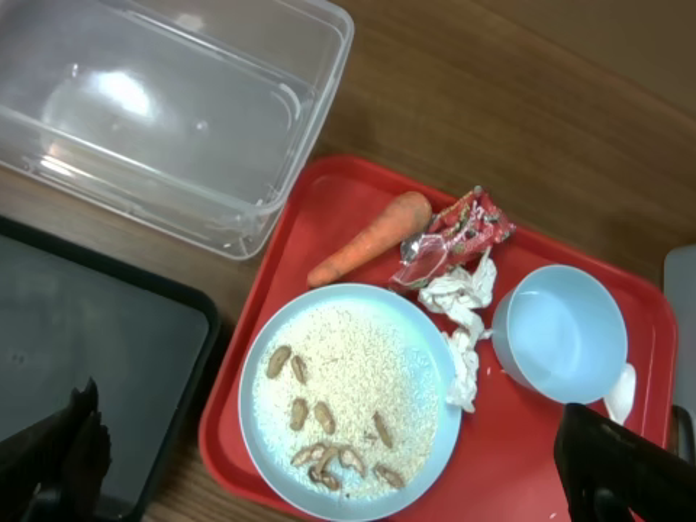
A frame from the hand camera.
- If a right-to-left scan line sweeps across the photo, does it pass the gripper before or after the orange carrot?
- after
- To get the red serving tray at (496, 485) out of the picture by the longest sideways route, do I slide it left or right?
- left
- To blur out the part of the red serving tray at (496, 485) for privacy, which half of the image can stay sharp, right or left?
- left
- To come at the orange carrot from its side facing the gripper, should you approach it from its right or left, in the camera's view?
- left
